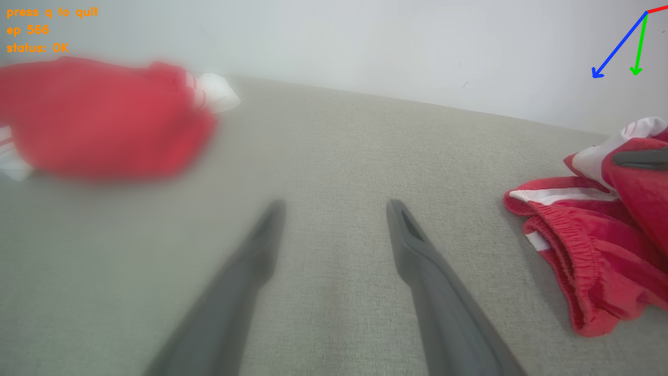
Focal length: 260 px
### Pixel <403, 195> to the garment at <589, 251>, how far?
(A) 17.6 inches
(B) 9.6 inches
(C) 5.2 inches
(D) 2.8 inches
C

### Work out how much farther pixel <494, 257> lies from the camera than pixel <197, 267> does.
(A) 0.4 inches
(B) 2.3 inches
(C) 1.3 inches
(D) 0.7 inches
C

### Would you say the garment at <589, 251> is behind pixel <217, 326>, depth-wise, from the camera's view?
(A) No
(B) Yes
B

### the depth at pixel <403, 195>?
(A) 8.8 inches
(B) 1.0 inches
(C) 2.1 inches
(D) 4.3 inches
A

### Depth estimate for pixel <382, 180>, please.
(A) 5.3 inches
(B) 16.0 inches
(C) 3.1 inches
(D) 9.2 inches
D

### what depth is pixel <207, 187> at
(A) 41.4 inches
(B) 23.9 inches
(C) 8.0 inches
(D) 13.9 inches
C

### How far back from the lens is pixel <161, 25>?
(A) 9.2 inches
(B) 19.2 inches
B

